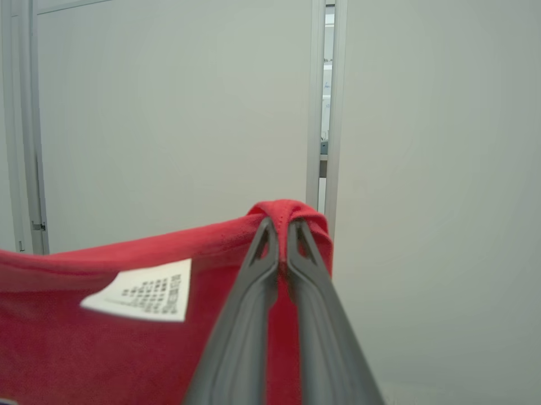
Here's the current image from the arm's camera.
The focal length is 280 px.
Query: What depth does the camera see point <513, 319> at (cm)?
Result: about 68.4 cm
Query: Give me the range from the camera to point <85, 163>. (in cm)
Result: about 96.7 cm
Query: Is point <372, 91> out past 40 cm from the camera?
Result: yep
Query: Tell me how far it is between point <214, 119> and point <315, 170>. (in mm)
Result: about 342 mm
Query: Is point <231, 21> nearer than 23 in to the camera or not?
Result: nope
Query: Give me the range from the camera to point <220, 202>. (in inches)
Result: about 33.9 in
